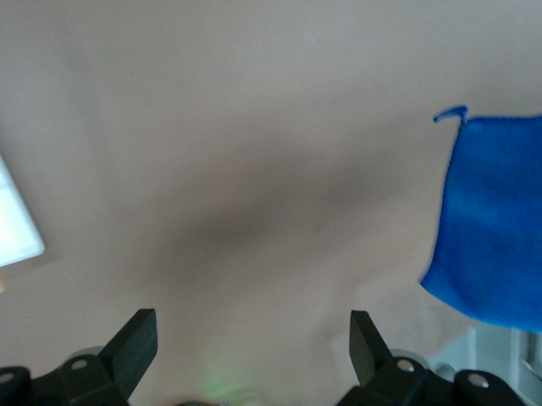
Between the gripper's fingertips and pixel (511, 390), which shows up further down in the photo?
Pixel (511, 390)
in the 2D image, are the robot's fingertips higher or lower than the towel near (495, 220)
Lower
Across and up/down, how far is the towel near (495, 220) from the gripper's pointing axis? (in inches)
Right: 7.4 in, up: 1.7 in
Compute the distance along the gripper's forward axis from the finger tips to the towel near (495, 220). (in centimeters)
10.0 cm
